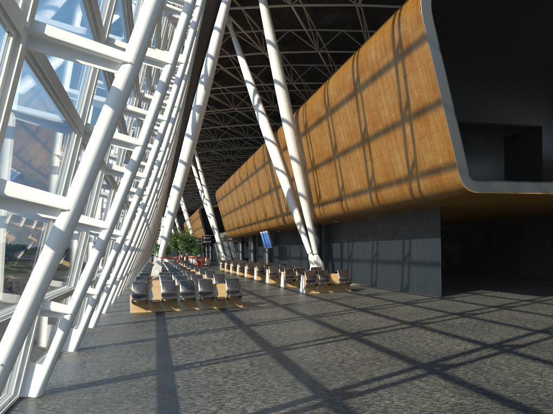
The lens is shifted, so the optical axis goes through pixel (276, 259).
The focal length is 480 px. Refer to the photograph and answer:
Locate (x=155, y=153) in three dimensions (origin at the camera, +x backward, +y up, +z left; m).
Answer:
(-8.64, 1.91, 2.20)

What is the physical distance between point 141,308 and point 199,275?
12.4 feet

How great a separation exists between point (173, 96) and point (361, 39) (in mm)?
32896

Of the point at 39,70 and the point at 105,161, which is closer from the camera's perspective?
the point at 39,70

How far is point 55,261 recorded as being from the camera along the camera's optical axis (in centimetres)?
328

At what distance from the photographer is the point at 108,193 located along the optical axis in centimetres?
1029

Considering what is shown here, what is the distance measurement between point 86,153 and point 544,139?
20.9 m

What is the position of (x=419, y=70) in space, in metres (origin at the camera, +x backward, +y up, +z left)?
(-12.27, 4.85, -3.70)

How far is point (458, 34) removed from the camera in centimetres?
1484

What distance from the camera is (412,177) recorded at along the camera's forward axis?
1397 cm

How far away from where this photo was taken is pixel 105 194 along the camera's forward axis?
981cm

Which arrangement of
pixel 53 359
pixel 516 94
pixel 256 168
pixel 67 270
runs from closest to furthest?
pixel 53 359 → pixel 67 270 → pixel 516 94 → pixel 256 168

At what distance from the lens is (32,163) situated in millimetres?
4325

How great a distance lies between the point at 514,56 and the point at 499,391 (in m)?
15.8

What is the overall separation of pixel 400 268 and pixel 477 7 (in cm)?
916

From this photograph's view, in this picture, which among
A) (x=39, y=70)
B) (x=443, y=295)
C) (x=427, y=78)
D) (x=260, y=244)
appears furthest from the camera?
(x=260, y=244)

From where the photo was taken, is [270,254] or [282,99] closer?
[282,99]

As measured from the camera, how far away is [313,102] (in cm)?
1943

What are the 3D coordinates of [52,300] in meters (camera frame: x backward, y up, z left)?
(-6.42, -0.57, 3.02)

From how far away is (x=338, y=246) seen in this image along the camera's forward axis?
24.9 metres

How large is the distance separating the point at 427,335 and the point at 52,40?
798 cm

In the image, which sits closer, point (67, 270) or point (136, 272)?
point (67, 270)

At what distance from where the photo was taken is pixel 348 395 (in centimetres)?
551
